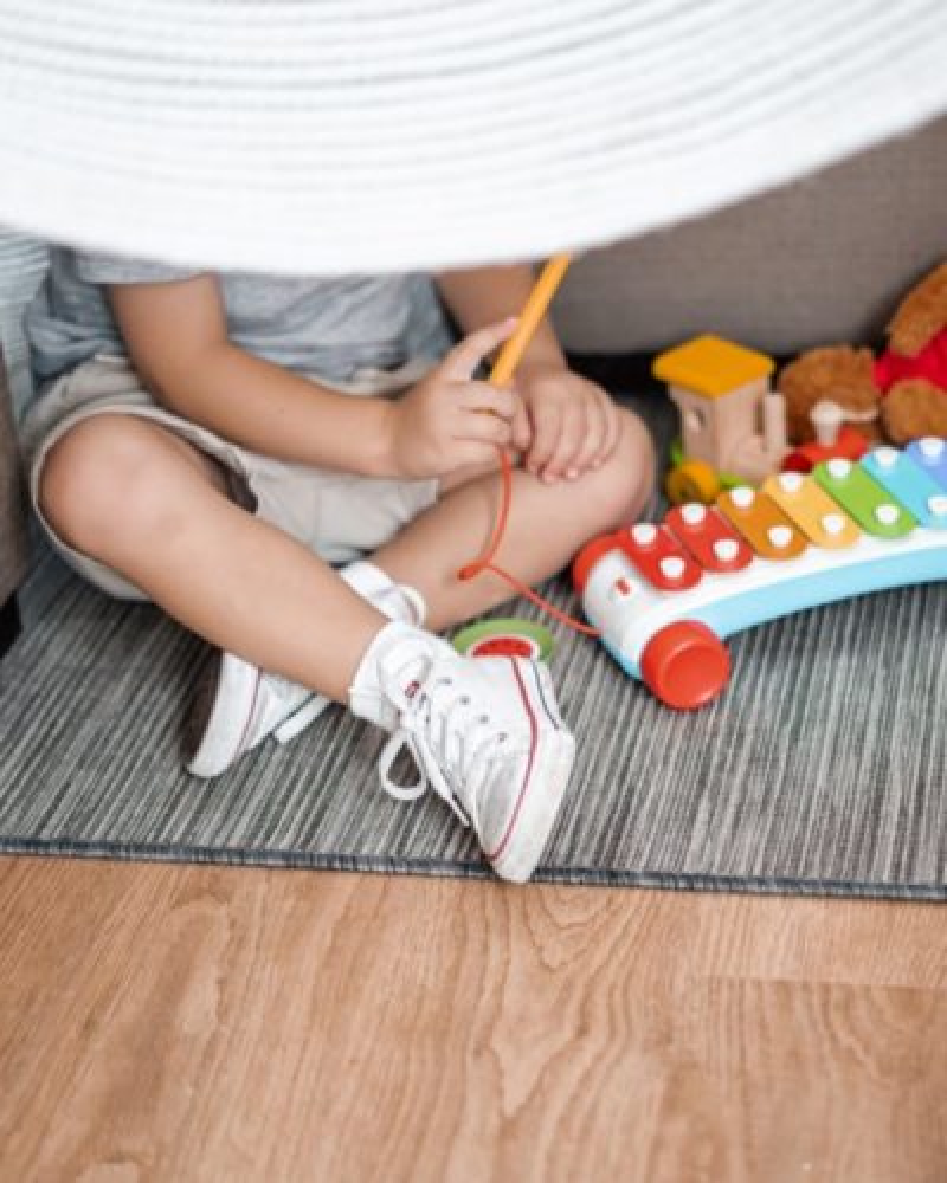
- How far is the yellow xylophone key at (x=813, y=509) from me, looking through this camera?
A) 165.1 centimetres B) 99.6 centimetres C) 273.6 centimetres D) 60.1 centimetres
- A)
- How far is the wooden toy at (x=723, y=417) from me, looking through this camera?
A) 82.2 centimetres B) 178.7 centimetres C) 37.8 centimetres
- B)
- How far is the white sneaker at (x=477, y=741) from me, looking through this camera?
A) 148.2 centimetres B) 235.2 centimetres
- A)
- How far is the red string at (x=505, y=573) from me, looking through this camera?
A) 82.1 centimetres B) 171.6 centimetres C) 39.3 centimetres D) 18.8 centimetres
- B)
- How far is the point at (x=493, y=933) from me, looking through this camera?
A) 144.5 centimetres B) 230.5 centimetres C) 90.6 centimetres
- A)
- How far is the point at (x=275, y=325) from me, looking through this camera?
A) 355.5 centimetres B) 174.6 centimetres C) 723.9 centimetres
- B)
